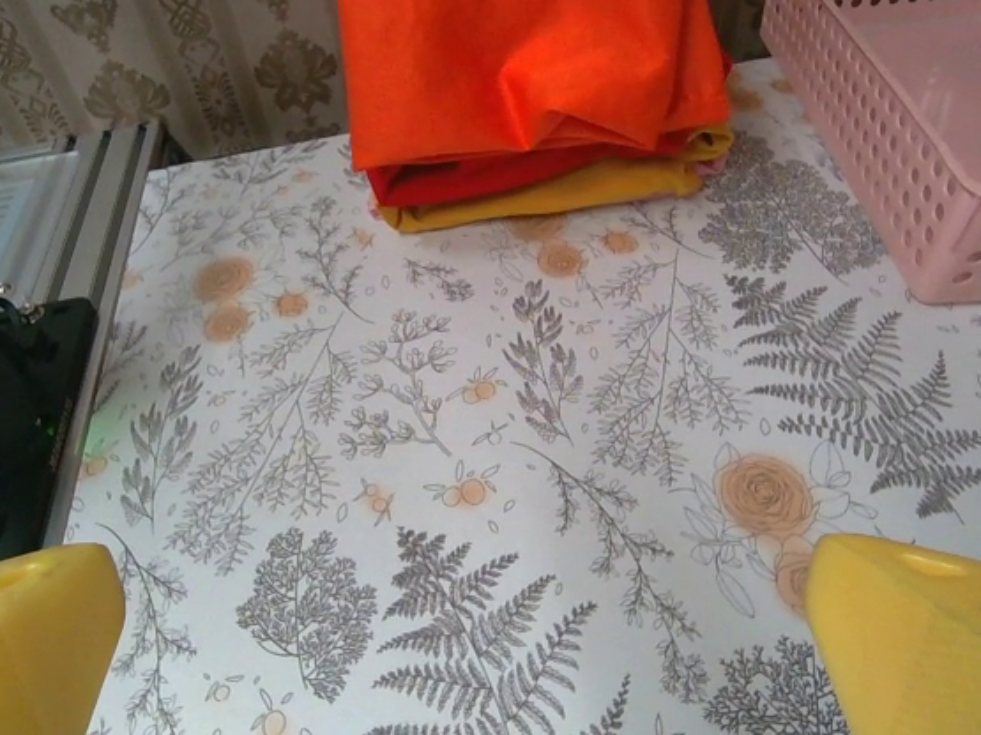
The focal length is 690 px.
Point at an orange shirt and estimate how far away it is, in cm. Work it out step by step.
Pixel: (522, 11)
Endpoints: (342, 30), (713, 30)
Size in the image = 713 − 342 = 371 px
Real size ≈ 20.0 cm
Distance from the camera = focal length × real size / size in the image = 690 × 20.0 / 371 = 37.2 cm
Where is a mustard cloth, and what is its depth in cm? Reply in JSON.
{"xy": [575, 191], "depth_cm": 42.7}
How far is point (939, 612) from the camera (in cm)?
7.0
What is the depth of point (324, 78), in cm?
58.2
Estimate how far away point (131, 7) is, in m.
0.515
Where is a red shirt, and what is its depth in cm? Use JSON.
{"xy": [469, 175], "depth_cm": 40.7}
